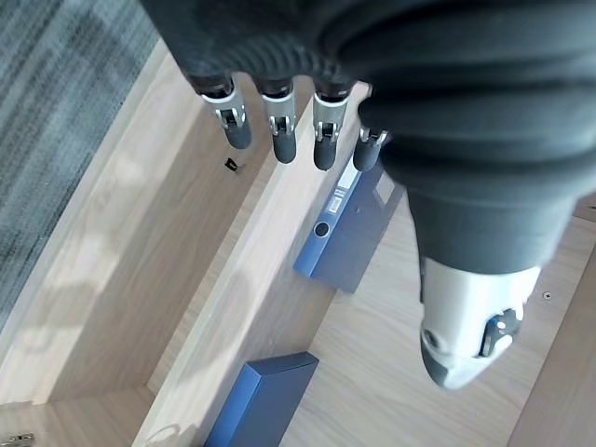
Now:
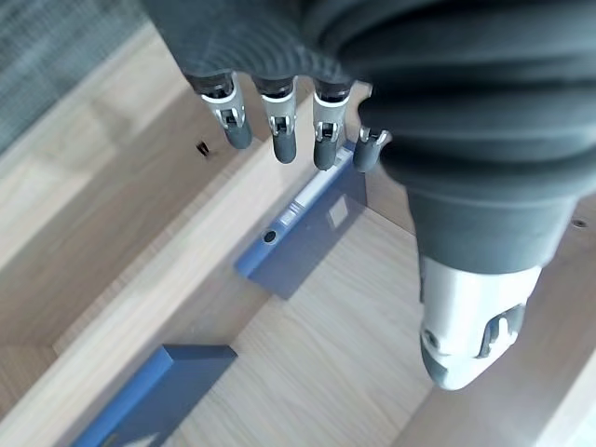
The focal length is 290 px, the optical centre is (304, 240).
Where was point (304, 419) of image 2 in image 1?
[406, 413]
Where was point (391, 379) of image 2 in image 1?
hidden
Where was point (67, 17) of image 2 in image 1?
[79, 73]
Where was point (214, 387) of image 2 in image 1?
[304, 396]
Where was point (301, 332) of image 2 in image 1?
[378, 323]
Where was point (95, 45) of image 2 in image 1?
[111, 93]
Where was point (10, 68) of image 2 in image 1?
[44, 136]
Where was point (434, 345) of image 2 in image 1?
on the gripper
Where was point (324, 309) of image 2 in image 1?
[397, 293]
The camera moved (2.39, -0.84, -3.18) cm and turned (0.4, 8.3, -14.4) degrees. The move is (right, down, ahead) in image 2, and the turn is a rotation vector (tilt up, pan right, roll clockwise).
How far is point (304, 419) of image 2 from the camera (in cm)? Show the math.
In image 1: (406, 413)
Lens distortion: small
With the camera's turn undone = (406, 413) rotated by (-0.4, -8.3, 14.4) degrees = (317, 425)
Disparity in x = 317 - 304 = 13 px
Pixels from centre = 317 - 304 = 13 px
Depth = (focal length * move right - pixels from centre * move ahead) / disparity = (290 * 2.39 - 13 * (-3.18)) / 13 = (693.1 - (-41.34)) / 13 = 734.44 / 13 = 56.5 cm
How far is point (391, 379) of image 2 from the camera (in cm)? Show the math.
In image 1: hidden, so can't triangulate
Depth by eye: about 53.8 cm
